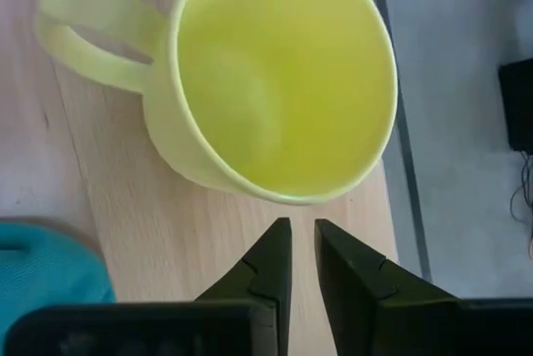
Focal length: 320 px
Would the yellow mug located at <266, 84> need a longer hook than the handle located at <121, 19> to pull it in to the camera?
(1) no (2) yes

2

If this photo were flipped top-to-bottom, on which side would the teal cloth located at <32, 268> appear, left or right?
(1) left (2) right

1

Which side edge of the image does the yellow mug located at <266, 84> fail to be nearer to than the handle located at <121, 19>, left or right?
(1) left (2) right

1

